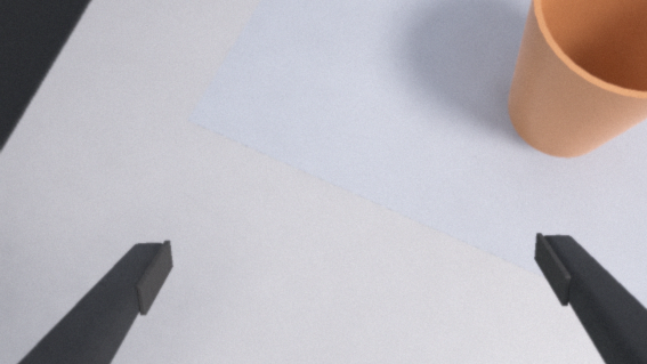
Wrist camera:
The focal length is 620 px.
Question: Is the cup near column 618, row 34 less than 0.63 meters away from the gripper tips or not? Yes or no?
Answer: yes

